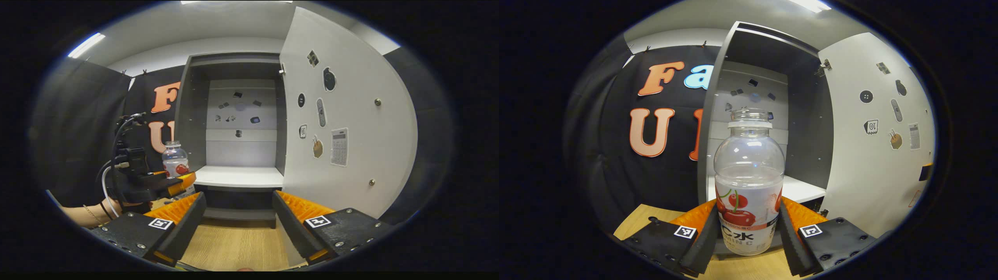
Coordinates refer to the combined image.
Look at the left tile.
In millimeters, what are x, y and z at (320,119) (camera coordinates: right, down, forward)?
(107, -35, 190)

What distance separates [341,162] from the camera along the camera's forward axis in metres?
0.141

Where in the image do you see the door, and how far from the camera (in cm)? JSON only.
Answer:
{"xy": [346, 123], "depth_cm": 13.1}

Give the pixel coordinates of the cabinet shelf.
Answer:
(240, 177)

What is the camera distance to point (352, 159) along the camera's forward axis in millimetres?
120

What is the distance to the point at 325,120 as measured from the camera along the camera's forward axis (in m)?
0.179

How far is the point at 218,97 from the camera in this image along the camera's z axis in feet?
1.973

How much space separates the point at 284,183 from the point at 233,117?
1.252 feet

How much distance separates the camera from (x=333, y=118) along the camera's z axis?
6.22 inches

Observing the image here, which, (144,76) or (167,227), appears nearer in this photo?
(167,227)

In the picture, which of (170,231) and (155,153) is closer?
(170,231)

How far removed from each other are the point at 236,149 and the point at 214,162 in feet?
0.405

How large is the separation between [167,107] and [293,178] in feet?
2.723

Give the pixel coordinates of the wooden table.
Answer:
[236,246]

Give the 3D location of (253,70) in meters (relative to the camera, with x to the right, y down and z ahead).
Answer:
(0.022, -0.308, 0.493)

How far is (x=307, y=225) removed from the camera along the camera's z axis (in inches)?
2.68

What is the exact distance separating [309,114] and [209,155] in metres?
0.490

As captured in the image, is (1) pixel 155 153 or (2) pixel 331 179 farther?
(1) pixel 155 153

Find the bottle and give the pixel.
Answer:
[175, 159]

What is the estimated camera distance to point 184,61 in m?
0.852

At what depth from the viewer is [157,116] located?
74.3 cm
